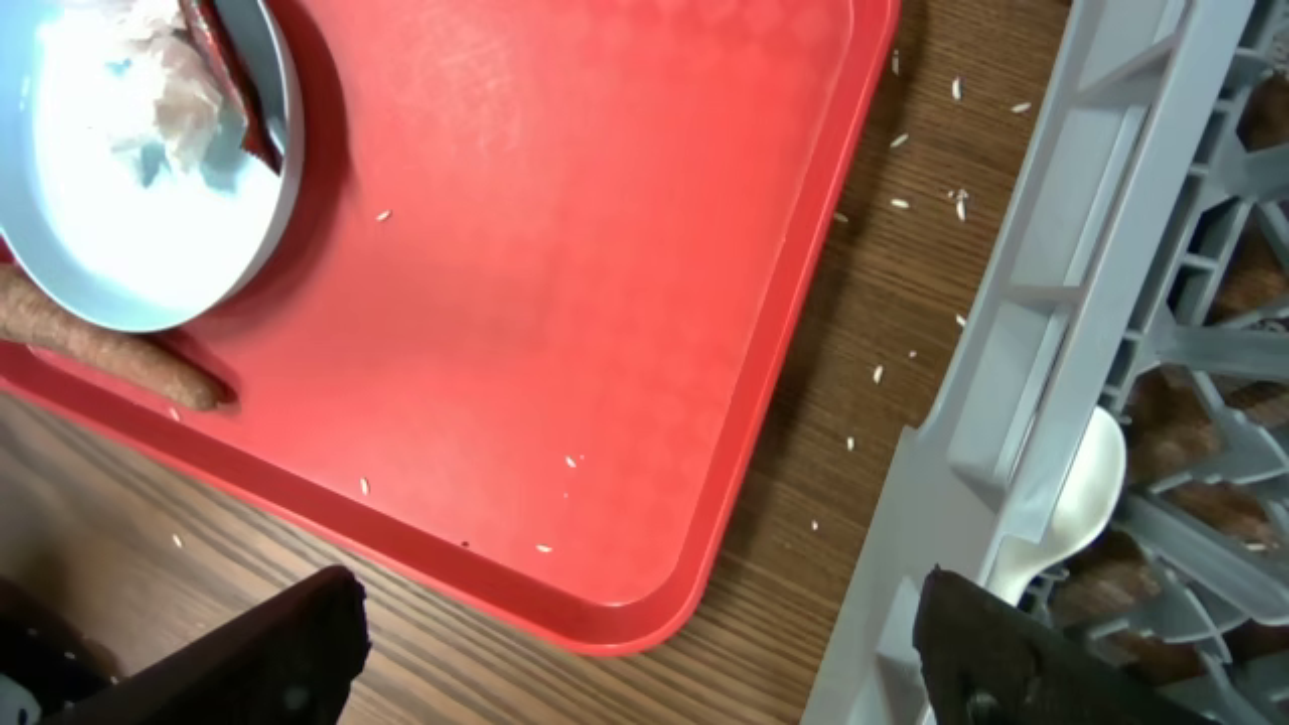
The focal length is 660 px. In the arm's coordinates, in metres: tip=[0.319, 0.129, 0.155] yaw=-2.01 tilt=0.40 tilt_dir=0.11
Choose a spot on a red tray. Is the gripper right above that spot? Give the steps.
Red tray: pixel (498, 351)
Spot straight below the gripper: (731, 418)
Offset right in the image ≈ -0.099 m
Offset up in the image ≈ 0.023 m
Image right, in the arm's axes = (cos(yaw), sin(yaw)) = (cos(-2.01), sin(-2.01)) = (-0.425, -0.905)
Image up, in the arm's axes = (-sin(yaw), cos(yaw)) = (0.905, -0.425)
Move = offset right × image right + offset up × image up = -0.099 × (-0.425, -0.905) + 0.023 × (0.905, -0.425) = (0.063, 0.080) m
New position = tip + move = (0.319, 0.129) + (0.063, 0.080) = (0.382, 0.209) m
Distance to move = √(0.063² + 0.080²) = 0.102 m
Lined up (within 0.02 m)? 0.102 ≥ 0.02, so no
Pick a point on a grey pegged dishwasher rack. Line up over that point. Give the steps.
Grey pegged dishwasher rack: pixel (1142, 184)
Spot straight below the gripper: (731, 418)
Offset right in the image ≈ 0.089 m
Offset up in the image ≈ 0.068 m
Image right, in the arm's axes = (cos(yaw), sin(yaw)) = (cos(-2.01), sin(-2.01)) = (-0.425, -0.905)
Image up, in the arm's axes = (-sin(yaw), cos(yaw)) = (0.905, -0.425)
Move = offset right × image right + offset up × image up = 0.089 × (-0.425, -0.905) + 0.068 × (0.905, -0.425) = (0.024, -0.109) m
New position = tip + move = (0.319, 0.129) + (0.024, -0.109) = (0.343, 0.020) m
Distance to move = √(0.024² + (-0.109)²) = 0.112 m
Lined up already (within 0.02 m)? 0.112 ≥ 0.02, so no
